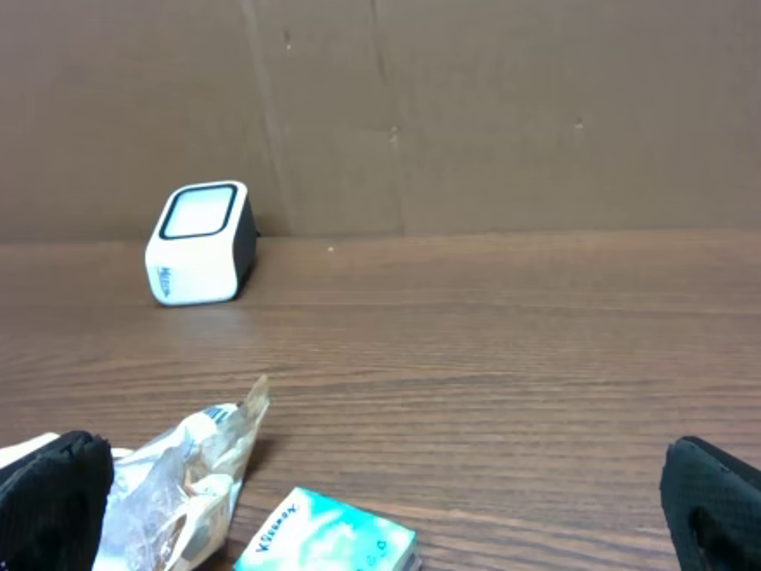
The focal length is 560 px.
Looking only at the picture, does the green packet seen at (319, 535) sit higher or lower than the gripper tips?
In the picture, the green packet seen at (319, 535) appears lower than the gripper tips.

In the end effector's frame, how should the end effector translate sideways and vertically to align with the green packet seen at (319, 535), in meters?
You'd move 0.037 m to the left and 0.159 m down.

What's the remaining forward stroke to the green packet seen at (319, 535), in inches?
4.5 in or so.

